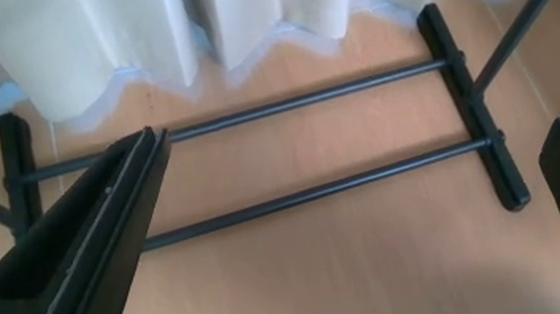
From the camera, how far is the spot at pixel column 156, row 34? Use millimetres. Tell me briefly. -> It's about 773 millimetres away.
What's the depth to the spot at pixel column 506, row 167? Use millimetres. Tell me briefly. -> Somewhere near 816 millimetres.
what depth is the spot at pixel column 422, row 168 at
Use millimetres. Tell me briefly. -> Depth: 854 millimetres.
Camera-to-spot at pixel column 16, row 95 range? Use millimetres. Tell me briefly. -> Somewhere near 884 millimetres.
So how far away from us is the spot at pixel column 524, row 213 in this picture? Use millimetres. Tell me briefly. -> Estimated at 818 millimetres.
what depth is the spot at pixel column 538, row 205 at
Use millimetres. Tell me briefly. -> Somewhere near 823 millimetres.
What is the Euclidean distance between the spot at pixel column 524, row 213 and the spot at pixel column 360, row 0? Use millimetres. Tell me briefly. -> Around 479 millimetres, point to point.
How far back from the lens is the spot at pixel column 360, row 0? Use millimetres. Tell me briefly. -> 960 millimetres, roughly.
